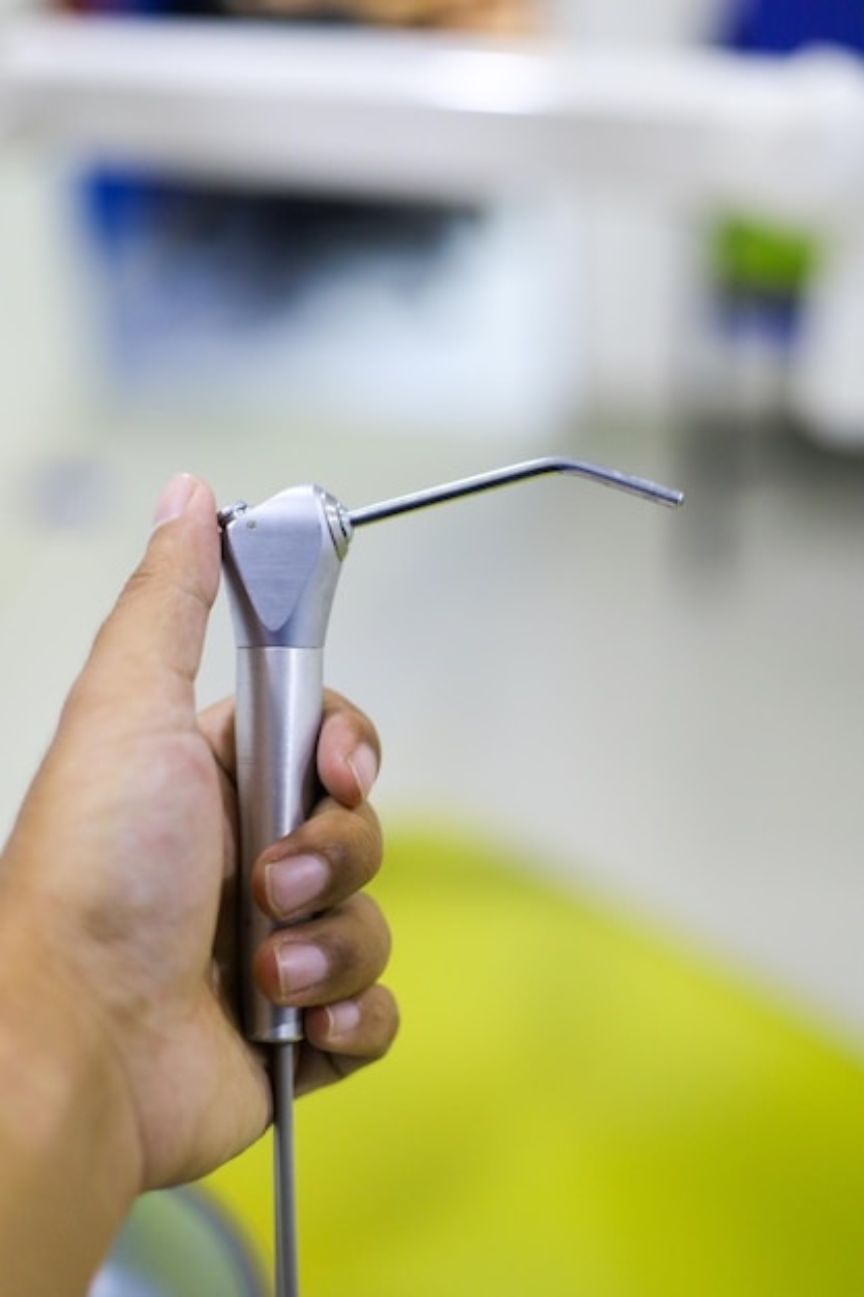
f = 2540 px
will need to grip the silver metal nozzle at <519, 477>, how wide is it
(in mm) Answer in a sentence.

Measured across, the silver metal nozzle at <519, 477> comes to 4 millimeters.

longest dimension the silver metal nozzle at <519, 477>
(in mm) Answer in a sentence.

The longest side of the silver metal nozzle at <519, 477> is approximately 81 millimeters.

The syringe handle at <270, 796> less wide than 8 millimeters? True or false?

False.

How long is it, the syringe handle at <270, 796> in mm? Answer in a sentence.

Judging from the image, the syringe handle at <270, 796> is about 100 millimeters long.

what's the real distance the silver metal nozzle at <519, 477> to the syringe handle at <270, 796>
(in mm) Answer in a sentence.

As the crow flies, the silver metal nozzle at <519, 477> to the syringe handle at <270, 796> is 105 millimeters.

depth of the silver metal nozzle at <519, 477>
(in mm) Answer in a sentence.

Measured from the camera, the silver metal nozzle at <519, 477> is 626 millimeters away.

